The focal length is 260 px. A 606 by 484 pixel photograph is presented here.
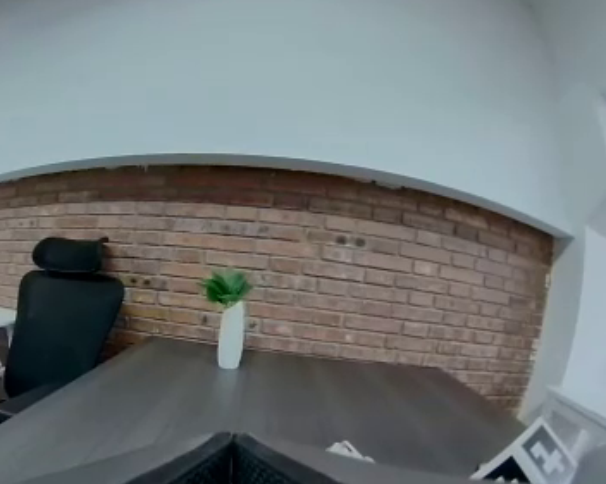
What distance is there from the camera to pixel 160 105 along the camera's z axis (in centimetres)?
83.4

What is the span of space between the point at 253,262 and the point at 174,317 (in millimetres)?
376

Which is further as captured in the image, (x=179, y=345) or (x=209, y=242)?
(x=209, y=242)

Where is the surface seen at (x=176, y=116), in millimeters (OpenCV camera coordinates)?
(-412, -464, 836)

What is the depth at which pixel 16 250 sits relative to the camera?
0.792 m

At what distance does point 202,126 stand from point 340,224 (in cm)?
59.6

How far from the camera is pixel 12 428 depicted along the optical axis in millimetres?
177

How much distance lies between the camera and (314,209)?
1004 mm

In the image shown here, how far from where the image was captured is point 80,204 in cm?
87.3

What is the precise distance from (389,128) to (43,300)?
1.421 meters

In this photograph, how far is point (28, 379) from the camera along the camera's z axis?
1.660 ft

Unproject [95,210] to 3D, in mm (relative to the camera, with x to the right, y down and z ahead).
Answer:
(-838, -176, 880)

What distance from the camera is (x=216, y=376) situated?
1.988ft

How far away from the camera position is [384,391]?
691mm

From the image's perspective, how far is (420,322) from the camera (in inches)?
40.04

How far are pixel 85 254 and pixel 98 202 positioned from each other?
0.892 ft

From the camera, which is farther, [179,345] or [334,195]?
[334,195]

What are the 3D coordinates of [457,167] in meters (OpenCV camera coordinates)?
(0.563, -0.282, 0.957)

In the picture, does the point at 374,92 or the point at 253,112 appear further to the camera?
the point at 374,92

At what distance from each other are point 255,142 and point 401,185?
1.763 ft

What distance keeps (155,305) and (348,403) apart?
2.523 ft
